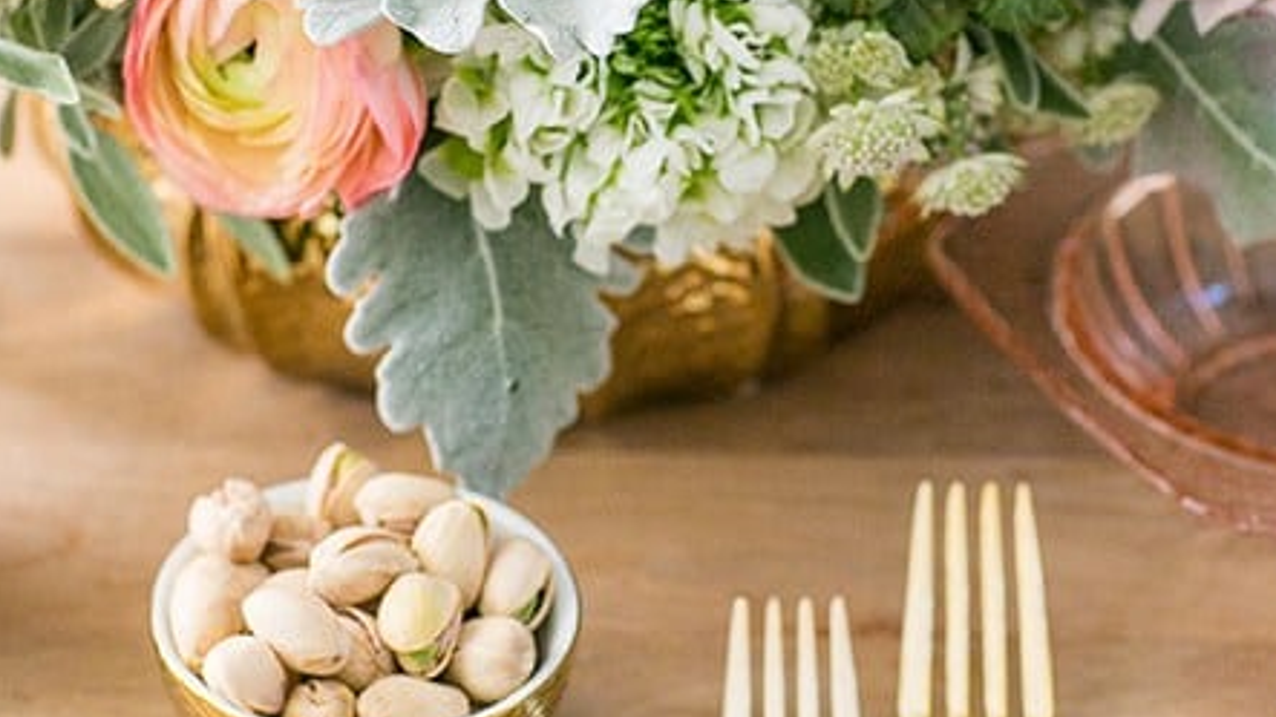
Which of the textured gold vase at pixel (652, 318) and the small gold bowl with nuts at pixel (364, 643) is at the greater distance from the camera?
The textured gold vase.

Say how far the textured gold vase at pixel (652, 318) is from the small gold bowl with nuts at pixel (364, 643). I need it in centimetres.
15.7 cm.

